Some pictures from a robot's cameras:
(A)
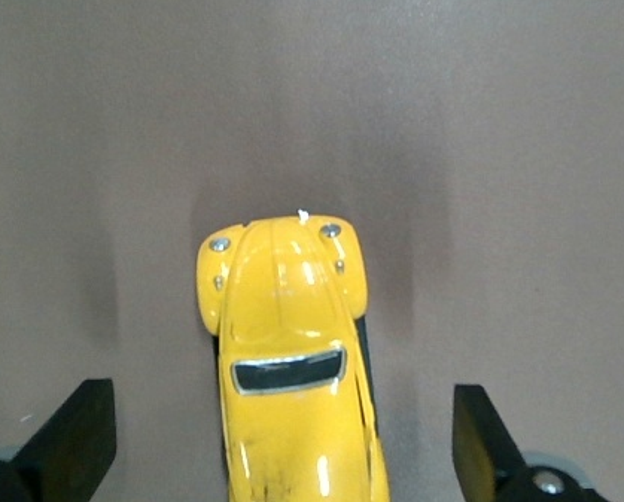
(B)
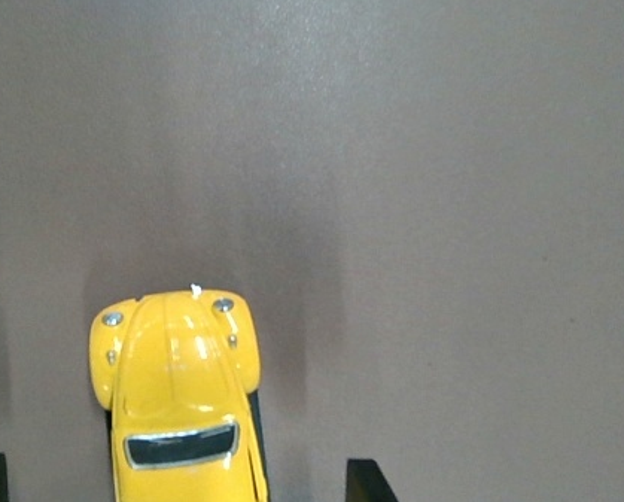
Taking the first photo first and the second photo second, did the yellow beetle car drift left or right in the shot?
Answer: left
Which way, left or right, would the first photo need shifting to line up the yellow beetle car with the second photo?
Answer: left
